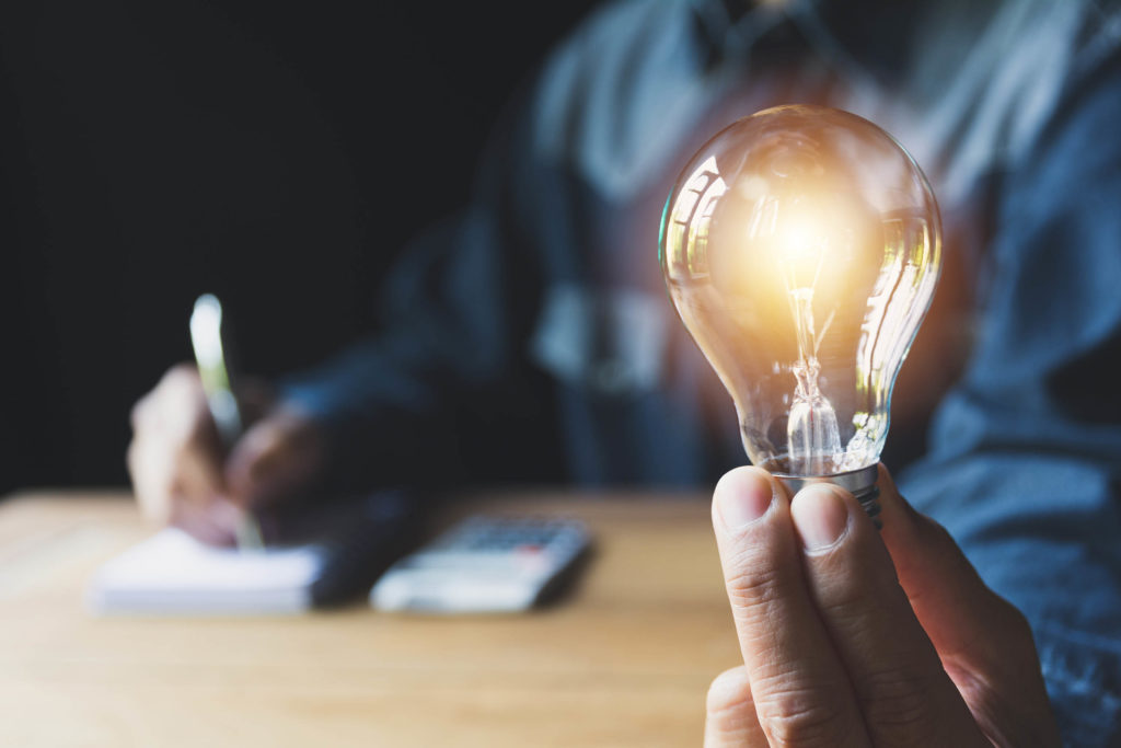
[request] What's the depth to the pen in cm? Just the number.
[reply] 60.8
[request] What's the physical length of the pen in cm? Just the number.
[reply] 11.7
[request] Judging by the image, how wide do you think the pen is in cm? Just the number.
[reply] 1.1
